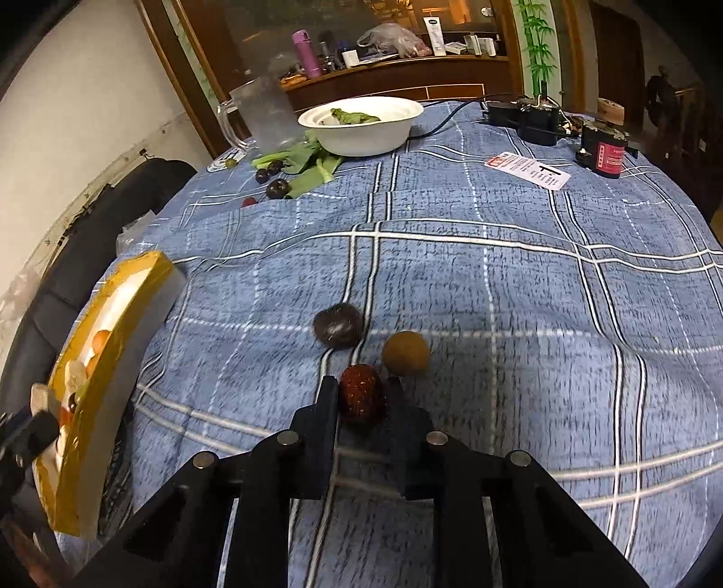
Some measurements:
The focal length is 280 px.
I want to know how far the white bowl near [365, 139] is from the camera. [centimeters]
25.7

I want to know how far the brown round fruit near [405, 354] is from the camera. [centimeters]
12.6

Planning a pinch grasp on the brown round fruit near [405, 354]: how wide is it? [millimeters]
23

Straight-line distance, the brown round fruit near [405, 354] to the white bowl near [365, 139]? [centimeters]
24.3

